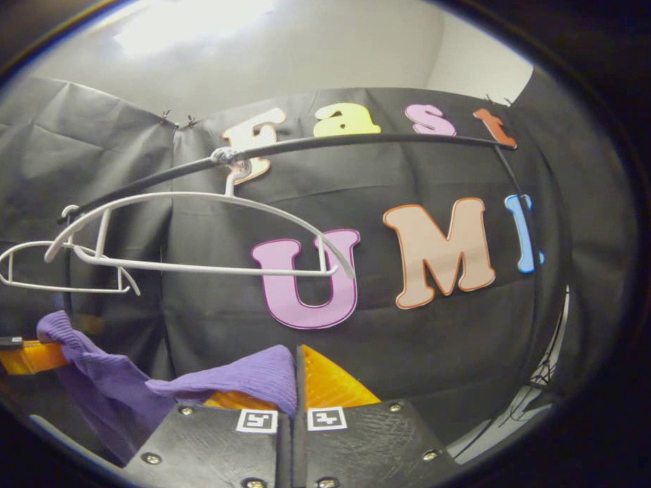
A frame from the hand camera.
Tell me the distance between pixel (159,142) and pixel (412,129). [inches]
roughly 39.4 in
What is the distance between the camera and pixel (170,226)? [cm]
roughly 62.3 cm
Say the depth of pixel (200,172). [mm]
roughly 704 mm
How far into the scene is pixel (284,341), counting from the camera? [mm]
roughly 549 mm
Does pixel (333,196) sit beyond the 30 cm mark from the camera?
yes
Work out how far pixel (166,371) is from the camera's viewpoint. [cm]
roughly 44.2 cm
